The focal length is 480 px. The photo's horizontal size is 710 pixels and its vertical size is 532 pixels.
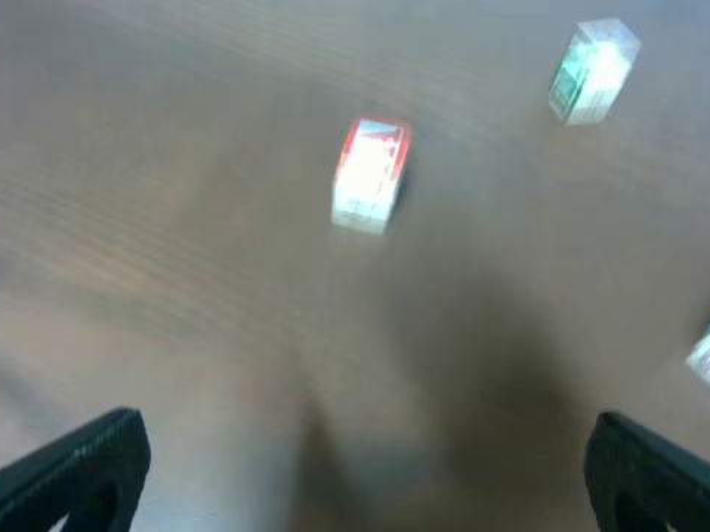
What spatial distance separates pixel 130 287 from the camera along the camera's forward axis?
0.745ft

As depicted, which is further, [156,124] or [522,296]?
[156,124]

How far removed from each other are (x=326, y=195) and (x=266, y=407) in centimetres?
11.9

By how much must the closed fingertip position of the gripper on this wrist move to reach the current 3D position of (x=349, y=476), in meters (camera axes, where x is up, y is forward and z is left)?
(-0.048, 0.092, 0.003)

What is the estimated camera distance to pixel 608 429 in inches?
3.42

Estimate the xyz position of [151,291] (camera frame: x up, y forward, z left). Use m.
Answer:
(-0.012, 0.226, 0.095)

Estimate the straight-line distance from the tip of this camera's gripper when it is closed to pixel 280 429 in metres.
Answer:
0.11

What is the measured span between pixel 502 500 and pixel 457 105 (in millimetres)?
236

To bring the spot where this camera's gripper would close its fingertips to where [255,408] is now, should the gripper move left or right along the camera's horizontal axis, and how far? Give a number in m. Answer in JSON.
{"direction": "left", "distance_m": 0.042}

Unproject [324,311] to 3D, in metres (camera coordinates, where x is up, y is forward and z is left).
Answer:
(-0.021, 0.226, 0.014)

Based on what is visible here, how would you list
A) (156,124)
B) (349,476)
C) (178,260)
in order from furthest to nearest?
(156,124)
(178,260)
(349,476)

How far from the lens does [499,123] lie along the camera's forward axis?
0.31 m

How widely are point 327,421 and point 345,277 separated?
0.07 m

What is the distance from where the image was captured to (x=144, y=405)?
197 mm

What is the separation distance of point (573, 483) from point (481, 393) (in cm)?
4.9

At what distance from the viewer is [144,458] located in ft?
0.32

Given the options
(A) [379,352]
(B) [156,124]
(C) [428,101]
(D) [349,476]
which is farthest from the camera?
(C) [428,101]

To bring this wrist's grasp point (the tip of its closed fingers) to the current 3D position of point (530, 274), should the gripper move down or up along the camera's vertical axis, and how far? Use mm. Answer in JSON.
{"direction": "up", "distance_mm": 30}

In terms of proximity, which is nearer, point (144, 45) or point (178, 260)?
point (178, 260)

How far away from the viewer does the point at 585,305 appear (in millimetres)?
236

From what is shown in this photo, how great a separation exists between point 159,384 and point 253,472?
5.5cm

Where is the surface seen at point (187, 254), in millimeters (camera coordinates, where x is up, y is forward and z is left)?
(5, 239, 83)

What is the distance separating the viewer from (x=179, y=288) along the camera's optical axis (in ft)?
0.75

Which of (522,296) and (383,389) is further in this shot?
(522,296)

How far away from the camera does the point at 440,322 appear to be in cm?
22.6

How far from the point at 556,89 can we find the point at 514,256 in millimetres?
148

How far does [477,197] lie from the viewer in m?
0.27
